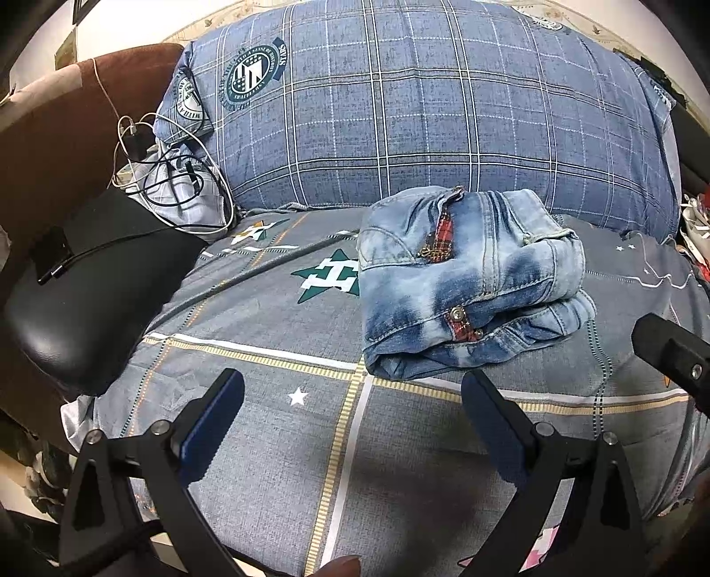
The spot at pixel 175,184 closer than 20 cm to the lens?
No.
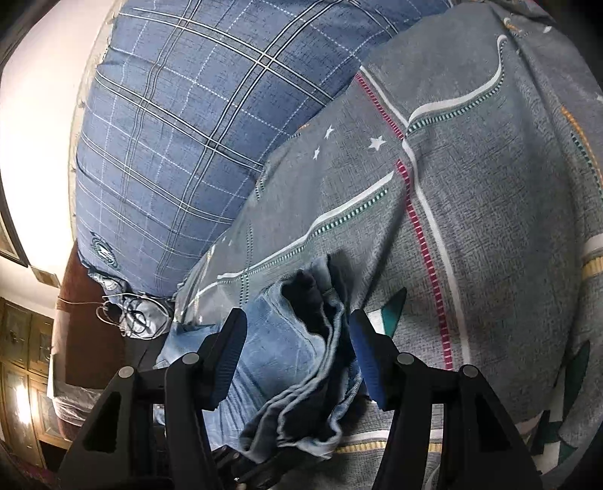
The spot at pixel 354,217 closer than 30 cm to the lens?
Yes.
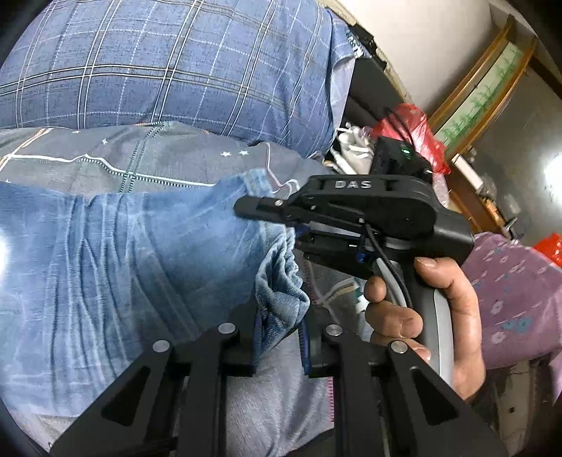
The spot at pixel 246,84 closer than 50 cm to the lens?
Yes.
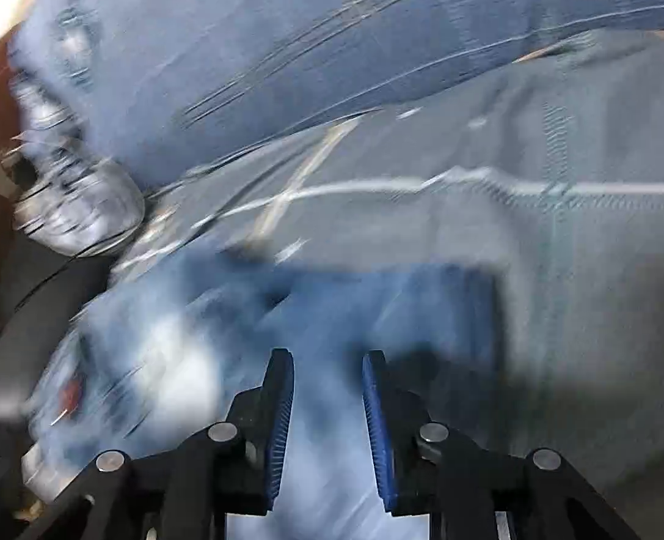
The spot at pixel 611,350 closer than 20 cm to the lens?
Yes.
